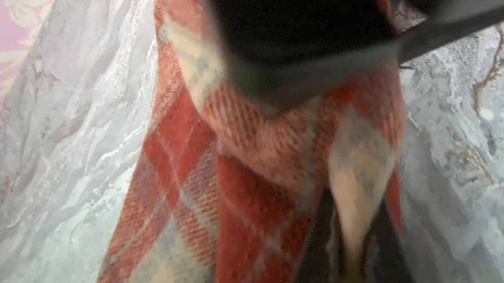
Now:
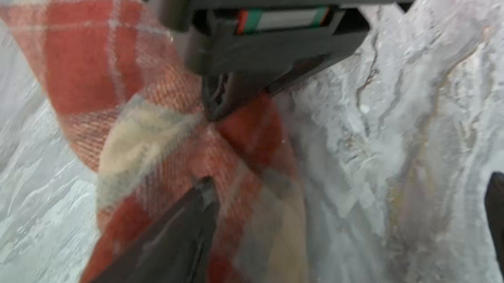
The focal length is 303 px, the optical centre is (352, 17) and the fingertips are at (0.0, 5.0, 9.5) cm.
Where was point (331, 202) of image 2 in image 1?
[440, 234]
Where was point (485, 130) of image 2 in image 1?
out of view
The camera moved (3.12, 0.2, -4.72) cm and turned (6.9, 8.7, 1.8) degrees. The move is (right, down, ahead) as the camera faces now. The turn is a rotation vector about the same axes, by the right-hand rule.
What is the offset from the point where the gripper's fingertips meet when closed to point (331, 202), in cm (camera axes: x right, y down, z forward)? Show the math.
Match in image 1: (440, 234)
Lens distortion: small
Without the rotation = (440, 234) rotated by (-6.9, -8.7, -1.8) degrees = (406, 283)
Shift in y = 283 - 202 = 81 px
Pixels from centre = 283 - 17 = 266 px
Depth = (focal length * move down - pixels from centre * move ahead) / shift = (303 * 0.2 - 266 * (-4.72)) / 81 = (60.6 - (-1255.52)) / 81 = 1316.12 / 81 = 16.2 cm
Right of the camera: about -1.1 cm
Down from the camera: about 9.2 cm
Offset = (right, down, depth) - fingertips = (-1.1, 9.2, 16.2) - (0.0, 5.0, 9.5) = (-1.1, 4.2, 6.7) cm
Between the fingers? no
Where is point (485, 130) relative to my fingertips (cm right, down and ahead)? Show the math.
Match in image 1: out of view, so can't triangulate
Estimated depth: about 15.2 cm
Right of the camera: about 6.7 cm
Down from the camera: about 5.3 cm
Offset = (right, down, depth) - fingertips = (6.7, 5.3, 15.2) - (0.0, 5.0, 9.5) = (6.7, 0.3, 5.7) cm
Between the fingers? no
